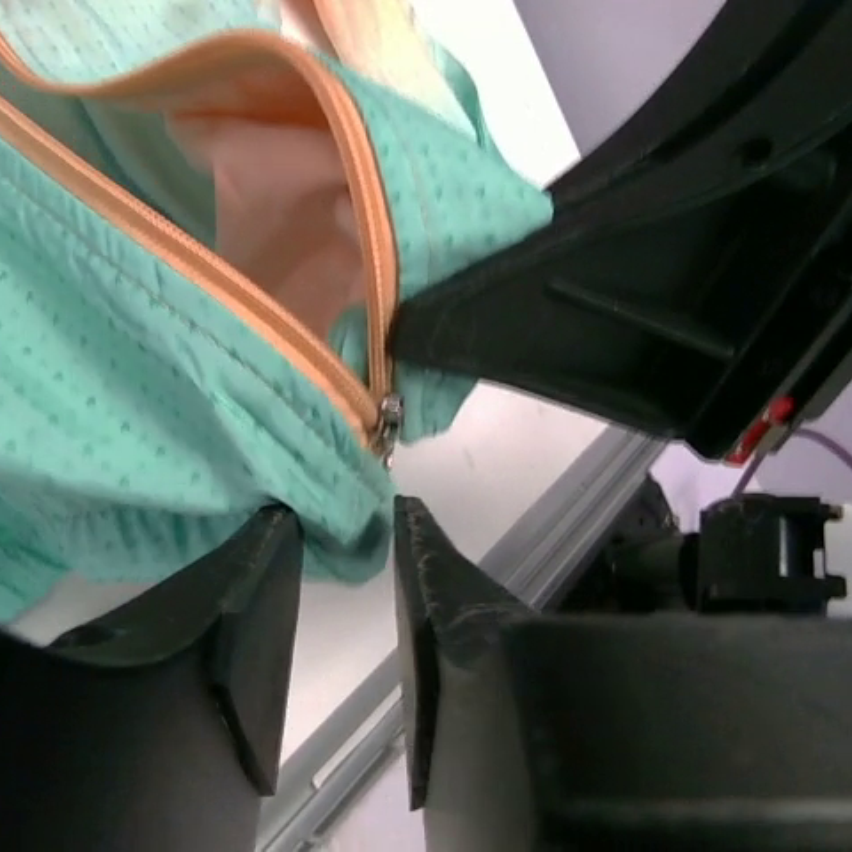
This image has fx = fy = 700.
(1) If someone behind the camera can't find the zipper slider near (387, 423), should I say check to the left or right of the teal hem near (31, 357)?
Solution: Right
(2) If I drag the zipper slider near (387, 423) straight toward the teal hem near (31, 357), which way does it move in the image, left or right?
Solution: Left
